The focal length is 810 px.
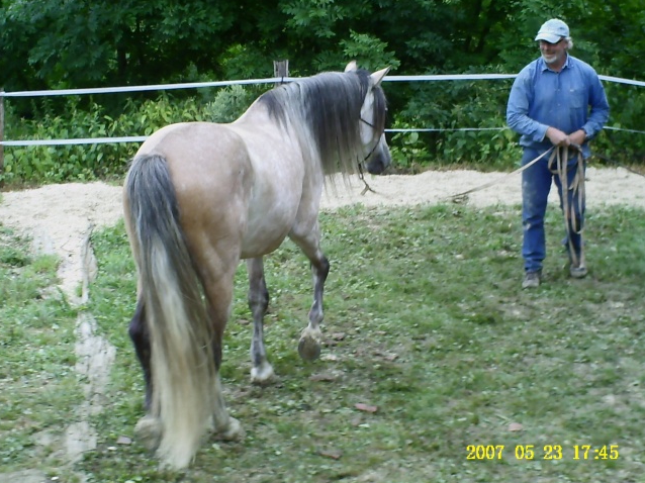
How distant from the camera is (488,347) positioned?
472 cm

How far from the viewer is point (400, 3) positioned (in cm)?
1060

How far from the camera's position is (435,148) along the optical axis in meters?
9.94

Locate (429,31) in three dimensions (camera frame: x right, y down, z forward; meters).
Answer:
(1.44, -2.83, 10.87)

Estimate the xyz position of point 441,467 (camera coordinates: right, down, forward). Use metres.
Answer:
(0.50, 0.94, 3.42)

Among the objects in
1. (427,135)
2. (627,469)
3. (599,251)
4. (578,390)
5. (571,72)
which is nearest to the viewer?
(627,469)

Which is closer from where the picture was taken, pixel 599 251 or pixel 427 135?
pixel 599 251

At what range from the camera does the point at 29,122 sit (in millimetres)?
10154

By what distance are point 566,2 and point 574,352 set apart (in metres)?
7.04

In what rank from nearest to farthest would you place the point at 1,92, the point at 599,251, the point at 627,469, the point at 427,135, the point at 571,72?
the point at 627,469
the point at 571,72
the point at 599,251
the point at 1,92
the point at 427,135

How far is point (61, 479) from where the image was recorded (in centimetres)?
329

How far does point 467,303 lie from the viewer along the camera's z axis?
542 centimetres

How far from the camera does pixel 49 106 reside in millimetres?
10326

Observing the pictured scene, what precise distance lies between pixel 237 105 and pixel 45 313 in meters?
4.56

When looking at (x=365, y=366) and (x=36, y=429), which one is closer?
(x=36, y=429)

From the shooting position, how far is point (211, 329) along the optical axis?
3.46 metres

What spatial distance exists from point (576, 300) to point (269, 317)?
2.01m

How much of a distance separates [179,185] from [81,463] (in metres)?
1.26

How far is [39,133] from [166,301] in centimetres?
700

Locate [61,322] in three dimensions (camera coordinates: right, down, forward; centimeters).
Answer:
(-163, 51, 502)

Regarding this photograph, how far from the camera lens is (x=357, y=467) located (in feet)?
11.3

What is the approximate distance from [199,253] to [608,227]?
14.9 feet
